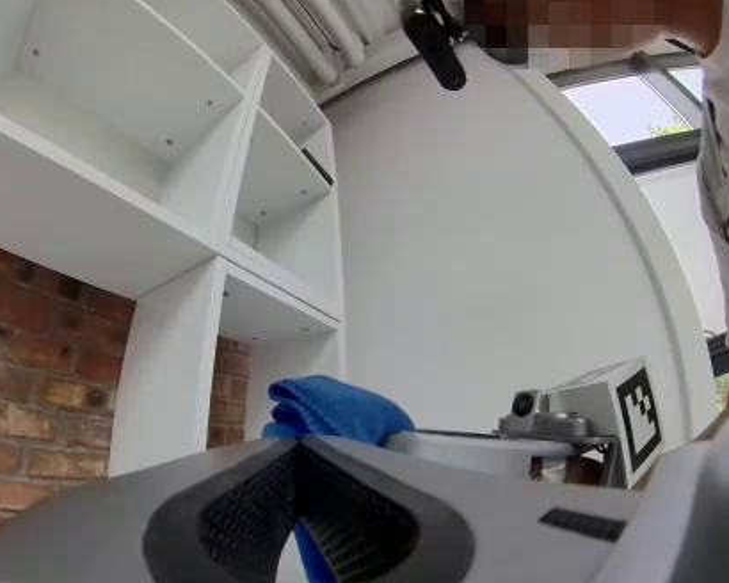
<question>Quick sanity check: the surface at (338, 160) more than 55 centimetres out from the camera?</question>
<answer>Yes.</answer>
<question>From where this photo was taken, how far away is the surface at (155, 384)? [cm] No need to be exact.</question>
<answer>23 centimetres.</answer>
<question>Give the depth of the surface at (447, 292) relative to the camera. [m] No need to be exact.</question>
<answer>0.79 metres.</answer>
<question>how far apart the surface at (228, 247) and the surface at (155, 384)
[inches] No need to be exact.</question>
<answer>7 inches.</answer>
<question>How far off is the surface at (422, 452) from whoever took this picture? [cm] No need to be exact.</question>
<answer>12 centimetres.</answer>
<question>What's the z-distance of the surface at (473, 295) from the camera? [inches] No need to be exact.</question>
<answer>30 inches.</answer>
